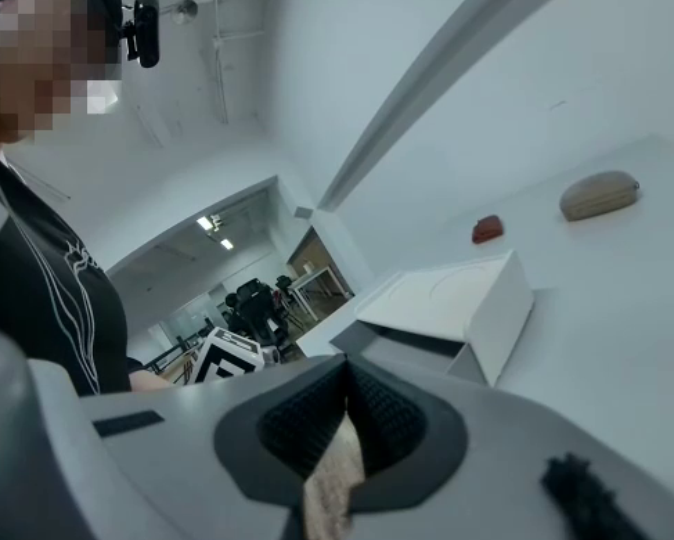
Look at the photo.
Would the point at (x=314, y=346) be farther from the viewpoint than the box at (x=458, y=299)? (yes/no)
Yes.
Is the distance from the camera to the point at (x=392, y=125) smaller than the distance from the camera to the point at (x=496, y=339)? (yes/no)
No.
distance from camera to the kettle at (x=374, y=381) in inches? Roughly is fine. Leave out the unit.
Kettle not found.
Given the point at (x=514, y=202) and the point at (x=198, y=198), return the one closer to the camera.
point at (x=514, y=202)
